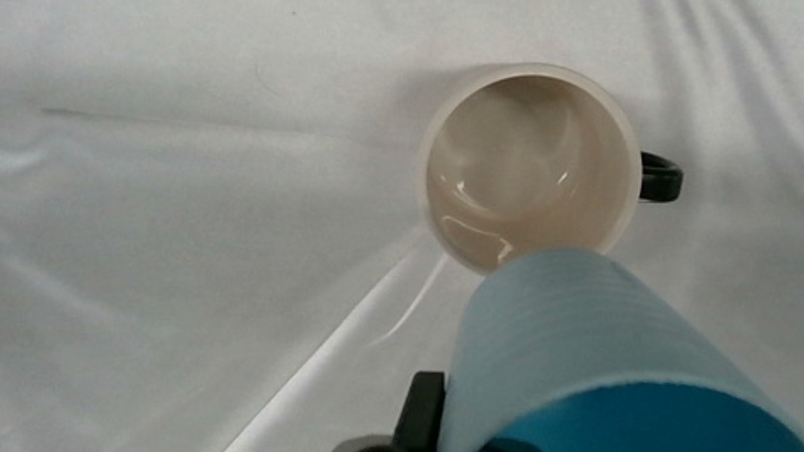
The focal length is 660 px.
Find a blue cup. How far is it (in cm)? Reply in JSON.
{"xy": [576, 364], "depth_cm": 11.8}
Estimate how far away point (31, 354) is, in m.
0.35
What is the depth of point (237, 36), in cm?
32.9
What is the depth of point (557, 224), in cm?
34.9
